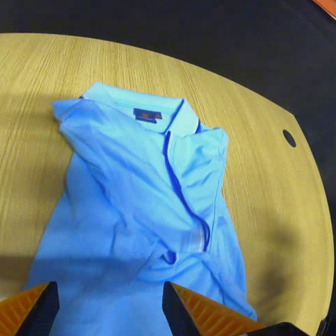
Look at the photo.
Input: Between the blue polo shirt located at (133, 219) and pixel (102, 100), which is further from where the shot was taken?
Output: pixel (102, 100)
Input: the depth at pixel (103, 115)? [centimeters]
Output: 24
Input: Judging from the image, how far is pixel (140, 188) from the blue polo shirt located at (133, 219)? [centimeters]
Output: 4
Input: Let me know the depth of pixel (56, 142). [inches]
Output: 9
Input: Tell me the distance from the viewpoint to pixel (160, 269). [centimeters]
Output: 19
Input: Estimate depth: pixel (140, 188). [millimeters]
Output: 220
